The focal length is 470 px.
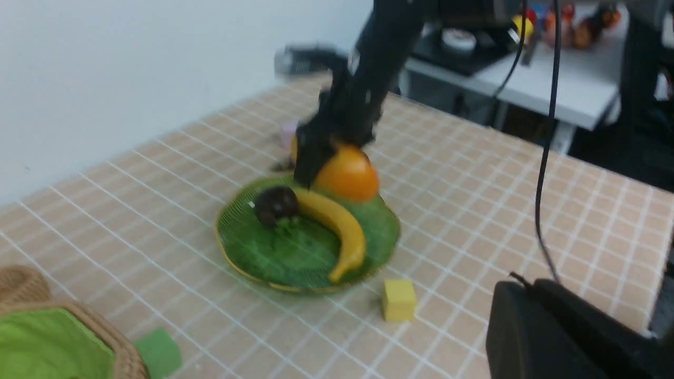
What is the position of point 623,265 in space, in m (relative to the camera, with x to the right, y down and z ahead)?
(0.409, 0.102, 0.692)

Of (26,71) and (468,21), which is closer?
(468,21)

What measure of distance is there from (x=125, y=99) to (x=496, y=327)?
81.6 cm

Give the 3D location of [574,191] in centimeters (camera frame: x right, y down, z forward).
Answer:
(41.2, -0.7, 84.2)

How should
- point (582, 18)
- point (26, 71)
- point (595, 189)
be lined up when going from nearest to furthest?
point (26, 71) → point (595, 189) → point (582, 18)

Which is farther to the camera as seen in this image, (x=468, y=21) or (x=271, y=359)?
(x=271, y=359)

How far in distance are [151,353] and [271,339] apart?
12.8 centimetres

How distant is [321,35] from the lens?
117.0 cm

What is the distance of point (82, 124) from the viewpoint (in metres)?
0.755

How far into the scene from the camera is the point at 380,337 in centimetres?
56.0

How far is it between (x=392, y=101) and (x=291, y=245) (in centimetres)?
53.7

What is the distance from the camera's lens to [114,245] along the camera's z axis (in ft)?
2.135

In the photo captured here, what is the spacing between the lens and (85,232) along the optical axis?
668mm

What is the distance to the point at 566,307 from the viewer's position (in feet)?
0.329

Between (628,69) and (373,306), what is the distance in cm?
106.4

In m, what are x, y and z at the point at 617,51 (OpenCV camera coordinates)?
(0.871, -0.453, 1.502)

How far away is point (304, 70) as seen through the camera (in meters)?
0.535

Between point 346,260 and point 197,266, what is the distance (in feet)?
0.644

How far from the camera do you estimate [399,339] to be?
0.560 m

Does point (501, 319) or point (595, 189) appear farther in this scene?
point (595, 189)

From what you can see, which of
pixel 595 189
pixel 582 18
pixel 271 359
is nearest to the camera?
pixel 271 359

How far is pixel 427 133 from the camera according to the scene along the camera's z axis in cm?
97.5

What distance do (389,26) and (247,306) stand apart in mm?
361
